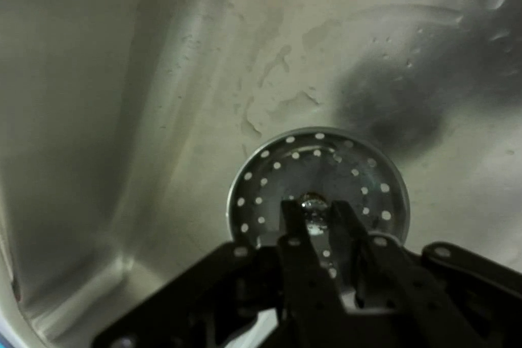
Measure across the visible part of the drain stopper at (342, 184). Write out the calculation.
Actual size ≈ 7.9 cm
Edge pixels: (231, 189), (403, 182)
Size in the image = sqrt((403 - 231)^2 + (189 - 182)^2) = 172 px
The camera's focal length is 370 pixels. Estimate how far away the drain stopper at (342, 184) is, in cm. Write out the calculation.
Distance = focal length * actual size / size in the image = 370 * 7.9 / 172 = 17.0 cm
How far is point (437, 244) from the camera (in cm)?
12.3
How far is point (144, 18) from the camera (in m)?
0.206
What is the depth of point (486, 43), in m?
0.148
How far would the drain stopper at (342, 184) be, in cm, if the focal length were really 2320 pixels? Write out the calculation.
Distance = focal length * actual size / size in the image = 2320 * 7.9 / 172 = 106.6 cm
